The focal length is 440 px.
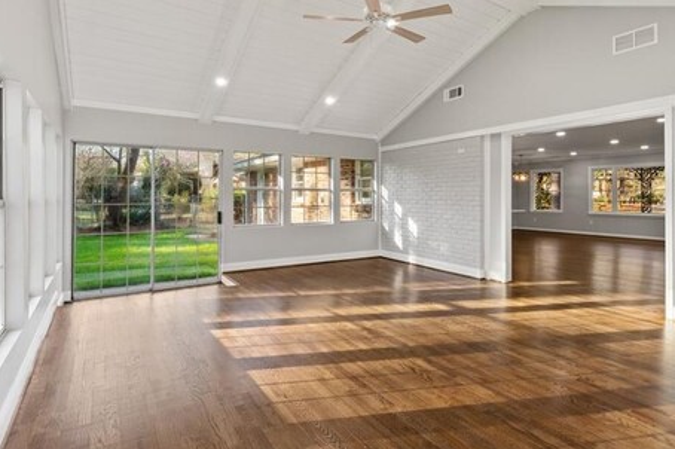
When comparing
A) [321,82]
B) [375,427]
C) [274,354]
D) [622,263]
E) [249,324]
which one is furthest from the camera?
[622,263]

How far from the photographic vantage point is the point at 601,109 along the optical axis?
4.84 meters

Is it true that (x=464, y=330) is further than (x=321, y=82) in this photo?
No

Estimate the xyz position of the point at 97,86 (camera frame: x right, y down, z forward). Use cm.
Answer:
(-314, -183, 598)

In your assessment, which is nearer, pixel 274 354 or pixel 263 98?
pixel 274 354

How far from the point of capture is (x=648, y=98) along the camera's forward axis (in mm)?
4373

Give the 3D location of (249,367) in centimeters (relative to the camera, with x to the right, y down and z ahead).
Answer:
(-67, 111, 358)

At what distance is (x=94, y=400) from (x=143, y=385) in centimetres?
30

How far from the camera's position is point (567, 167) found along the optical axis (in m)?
13.7

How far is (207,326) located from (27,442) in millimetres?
2090

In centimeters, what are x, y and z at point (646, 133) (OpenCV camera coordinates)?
(679, -201, 889)

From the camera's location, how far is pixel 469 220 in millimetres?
6895

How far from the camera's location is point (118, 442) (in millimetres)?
2616

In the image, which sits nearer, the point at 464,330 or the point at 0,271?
the point at 0,271

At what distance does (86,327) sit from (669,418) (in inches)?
201

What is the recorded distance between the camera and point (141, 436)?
2.66 metres

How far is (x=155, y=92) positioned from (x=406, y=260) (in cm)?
511

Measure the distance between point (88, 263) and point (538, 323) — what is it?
5.76 metres

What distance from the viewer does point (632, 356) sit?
11.5ft

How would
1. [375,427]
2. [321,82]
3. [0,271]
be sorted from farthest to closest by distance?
[321,82]
[0,271]
[375,427]

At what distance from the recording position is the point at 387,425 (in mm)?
2635

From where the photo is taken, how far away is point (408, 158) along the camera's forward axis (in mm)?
8232

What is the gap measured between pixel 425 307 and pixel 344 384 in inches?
90.5
